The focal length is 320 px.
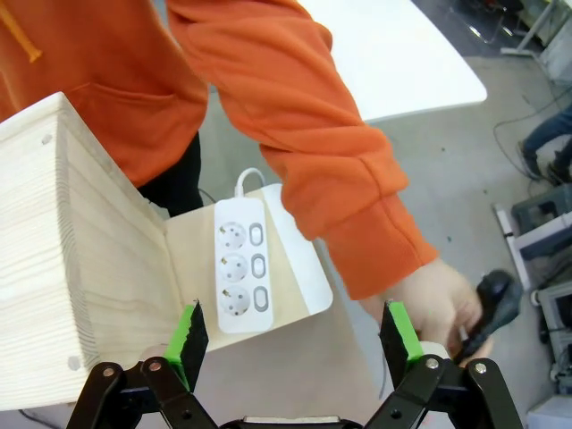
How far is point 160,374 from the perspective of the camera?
87mm

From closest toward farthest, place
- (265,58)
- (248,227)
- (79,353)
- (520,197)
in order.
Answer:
(79,353) → (265,58) → (248,227) → (520,197)

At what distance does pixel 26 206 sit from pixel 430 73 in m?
0.82

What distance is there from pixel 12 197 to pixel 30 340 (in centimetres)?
9.0

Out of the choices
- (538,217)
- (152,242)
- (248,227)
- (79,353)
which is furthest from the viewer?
(538,217)

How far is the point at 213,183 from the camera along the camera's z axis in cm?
149.8

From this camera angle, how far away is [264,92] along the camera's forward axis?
0.740 feet

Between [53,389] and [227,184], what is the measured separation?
141.4 centimetres

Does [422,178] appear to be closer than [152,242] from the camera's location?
No

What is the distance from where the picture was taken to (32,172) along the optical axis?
0.523 ft

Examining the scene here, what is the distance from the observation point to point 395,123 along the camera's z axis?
1707 mm

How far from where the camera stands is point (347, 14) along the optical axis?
733 millimetres

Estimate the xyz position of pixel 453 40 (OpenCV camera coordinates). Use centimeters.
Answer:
(135.7, -147.4, 209.5)

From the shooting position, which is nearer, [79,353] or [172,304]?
[79,353]

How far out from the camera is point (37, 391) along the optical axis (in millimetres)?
120

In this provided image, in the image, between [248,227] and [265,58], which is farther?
[248,227]

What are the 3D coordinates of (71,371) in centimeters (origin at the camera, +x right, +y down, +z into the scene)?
(-11.0, 7.6, 12.7)

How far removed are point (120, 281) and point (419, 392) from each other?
0.711 feet

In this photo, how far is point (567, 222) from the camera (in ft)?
3.55

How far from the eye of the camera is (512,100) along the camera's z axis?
193.6cm

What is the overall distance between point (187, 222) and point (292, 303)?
0.19m

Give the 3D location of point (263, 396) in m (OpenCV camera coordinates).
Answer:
(-0.035, 0.259, 0.434)

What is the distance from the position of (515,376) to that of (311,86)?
183.4cm
